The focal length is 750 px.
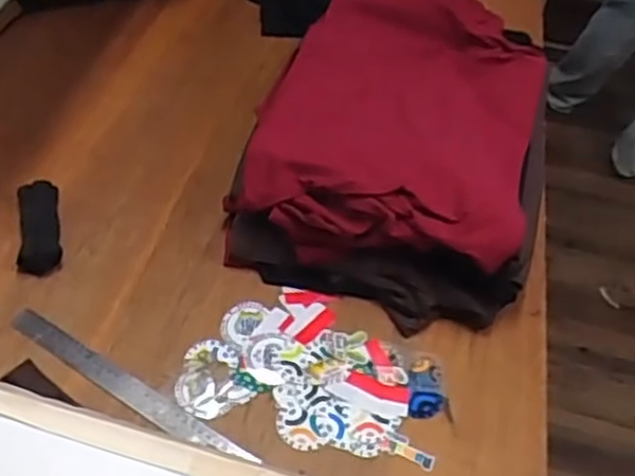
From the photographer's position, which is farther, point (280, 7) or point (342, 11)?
point (280, 7)

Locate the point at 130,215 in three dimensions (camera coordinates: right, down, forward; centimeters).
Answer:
(-23.1, -2.8, 91.7)

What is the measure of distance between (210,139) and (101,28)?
0.972 feet

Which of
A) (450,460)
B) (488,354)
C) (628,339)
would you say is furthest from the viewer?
(628,339)

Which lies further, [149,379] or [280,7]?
[280,7]

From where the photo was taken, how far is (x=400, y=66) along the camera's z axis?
3.569 ft

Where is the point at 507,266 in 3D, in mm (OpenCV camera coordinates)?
(206, 30, 827)

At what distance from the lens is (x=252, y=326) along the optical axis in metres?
0.845

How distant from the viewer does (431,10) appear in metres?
1.110

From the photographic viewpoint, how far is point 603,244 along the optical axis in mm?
2092

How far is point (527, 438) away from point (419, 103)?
469 millimetres

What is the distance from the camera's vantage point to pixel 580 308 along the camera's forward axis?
6.314ft

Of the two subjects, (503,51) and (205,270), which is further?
(503,51)

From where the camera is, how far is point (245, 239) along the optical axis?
0.870 meters

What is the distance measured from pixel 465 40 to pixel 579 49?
131.5 cm

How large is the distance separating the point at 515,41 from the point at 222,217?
53.9cm

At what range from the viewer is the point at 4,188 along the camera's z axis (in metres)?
0.947

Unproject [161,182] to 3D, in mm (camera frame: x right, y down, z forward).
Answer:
(-204, -73, 969)

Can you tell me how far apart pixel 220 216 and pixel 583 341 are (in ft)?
3.981

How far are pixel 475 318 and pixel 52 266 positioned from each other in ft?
1.609

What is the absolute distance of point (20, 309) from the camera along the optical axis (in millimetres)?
821

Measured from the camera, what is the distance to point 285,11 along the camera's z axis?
4.155ft

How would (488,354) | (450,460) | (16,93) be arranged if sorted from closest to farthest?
1. (450,460)
2. (488,354)
3. (16,93)
